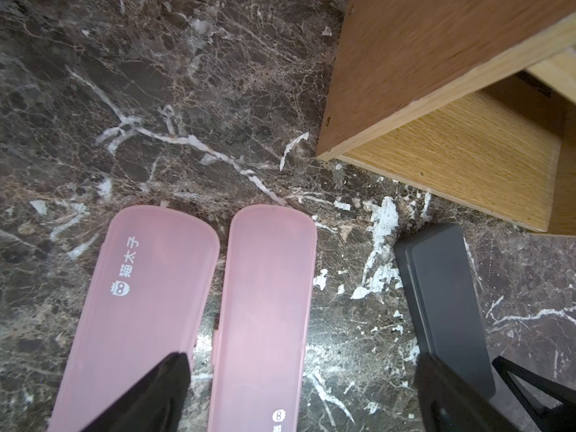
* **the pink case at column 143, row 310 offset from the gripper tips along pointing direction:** 68 mm.
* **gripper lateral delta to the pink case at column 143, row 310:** Left: 109 mm.
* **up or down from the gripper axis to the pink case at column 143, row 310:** Down.
